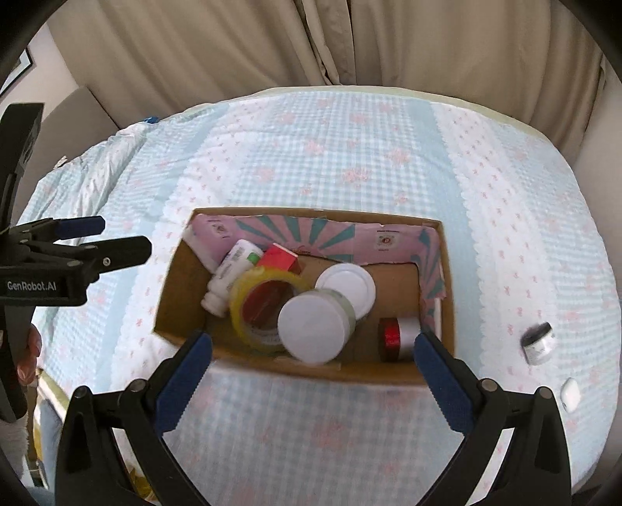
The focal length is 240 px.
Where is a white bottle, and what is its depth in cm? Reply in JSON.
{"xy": [227, 273], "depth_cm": 29.3}
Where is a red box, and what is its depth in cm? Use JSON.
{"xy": [279, 257], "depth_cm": 30.2}
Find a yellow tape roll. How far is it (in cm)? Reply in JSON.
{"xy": [252, 304], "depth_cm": 25.1}
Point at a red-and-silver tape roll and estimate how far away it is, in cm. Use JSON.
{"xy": [397, 337], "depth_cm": 22.9}
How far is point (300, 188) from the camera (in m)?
0.397
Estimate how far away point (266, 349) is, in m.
0.251
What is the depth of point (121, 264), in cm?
10.5
